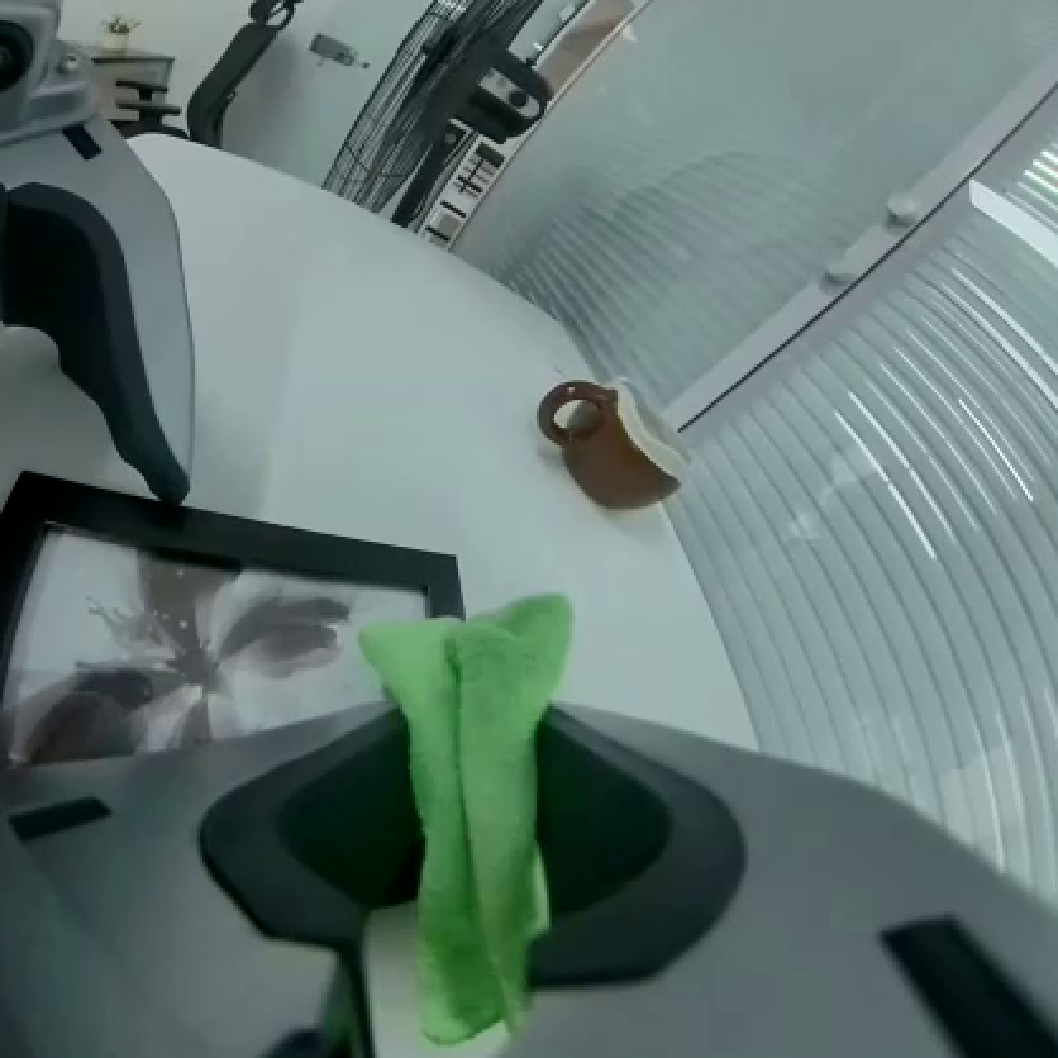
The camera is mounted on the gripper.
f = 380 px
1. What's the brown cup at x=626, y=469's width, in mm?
69 mm
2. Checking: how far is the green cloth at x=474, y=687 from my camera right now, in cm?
9.7 cm
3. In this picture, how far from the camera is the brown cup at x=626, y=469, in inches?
9.9 in
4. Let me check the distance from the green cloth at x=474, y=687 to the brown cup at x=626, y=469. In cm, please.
20.1 cm
